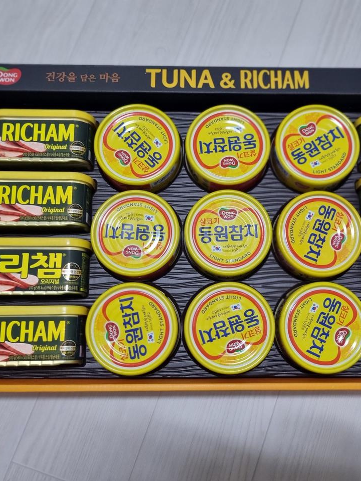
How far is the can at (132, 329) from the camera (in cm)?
43.5
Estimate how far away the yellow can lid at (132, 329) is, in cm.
43.5
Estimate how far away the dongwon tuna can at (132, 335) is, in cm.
43.5
